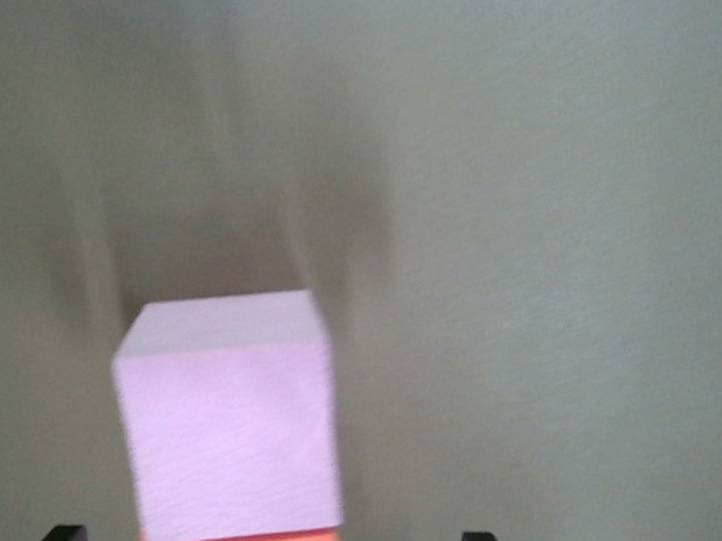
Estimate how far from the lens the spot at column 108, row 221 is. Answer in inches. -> 8.9 inches from the camera.
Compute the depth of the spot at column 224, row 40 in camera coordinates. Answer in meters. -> 0.214 meters, roughly.
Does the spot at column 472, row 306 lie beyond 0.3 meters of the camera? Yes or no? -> no
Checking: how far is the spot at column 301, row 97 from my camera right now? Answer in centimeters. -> Its depth is about 21.8 centimeters.
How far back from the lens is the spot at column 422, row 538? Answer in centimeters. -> Its depth is about 25.2 centimeters.
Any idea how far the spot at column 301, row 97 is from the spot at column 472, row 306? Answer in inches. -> I'd say 3.7 inches.
